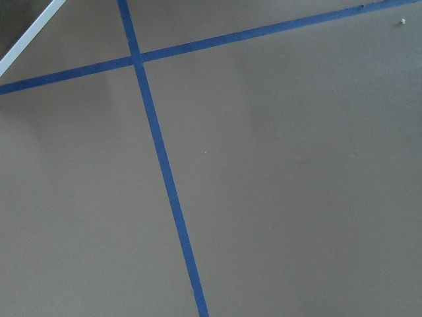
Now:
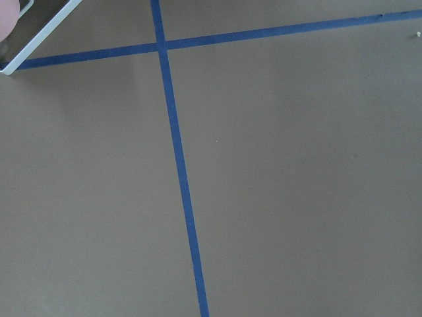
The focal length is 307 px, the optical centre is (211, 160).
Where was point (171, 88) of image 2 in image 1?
[151, 102]
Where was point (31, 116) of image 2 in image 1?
[1, 147]
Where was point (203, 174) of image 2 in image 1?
[194, 190]
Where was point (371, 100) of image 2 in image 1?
[364, 93]
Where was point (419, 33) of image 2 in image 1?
[403, 20]
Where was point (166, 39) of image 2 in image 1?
[141, 51]
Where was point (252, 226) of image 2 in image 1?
[254, 242]
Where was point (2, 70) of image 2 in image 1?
out of view
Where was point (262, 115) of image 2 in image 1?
[251, 120]
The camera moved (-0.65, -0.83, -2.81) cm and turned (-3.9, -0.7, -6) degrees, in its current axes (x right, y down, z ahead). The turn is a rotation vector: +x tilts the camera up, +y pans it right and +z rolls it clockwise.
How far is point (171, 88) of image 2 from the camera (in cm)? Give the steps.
In image 1: (151, 102)
Lens distortion: small
Without the rotation = (151, 102) rotated by (3.9, 0.7, 6) degrees = (162, 74)
Disparity in y = 74 - 88 = -14 px
Pixels from centre = 74 - 160 = -86 px
Depth = (focal length × move down - pixels from centre × move ahead) / disparity = (307 × (-0.83) - (-86) × (-2.81)) / (-14) = (-254.81 - 241.66) / (-14) = -496.47 / (-14) = 35.5 cm
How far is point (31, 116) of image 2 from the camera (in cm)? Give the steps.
In image 1: (1, 147)
Lens distortion: small
Without the rotation = (1, 147) rotated by (3.9, 0.7, 6) degrees = (8, 104)
Disparity in x = 8 - 31 = -23 px
Pixels from centre = 8 - 211 = -203 px
Depth = (focal length × move right - pixels from centre × move ahead) / disparity = (307 × (-0.65) - (-203) × (-2.81)) / (-23) = (-199.55 - 570.43) / (-23) = -769.98 / (-23) = 33.5 cm
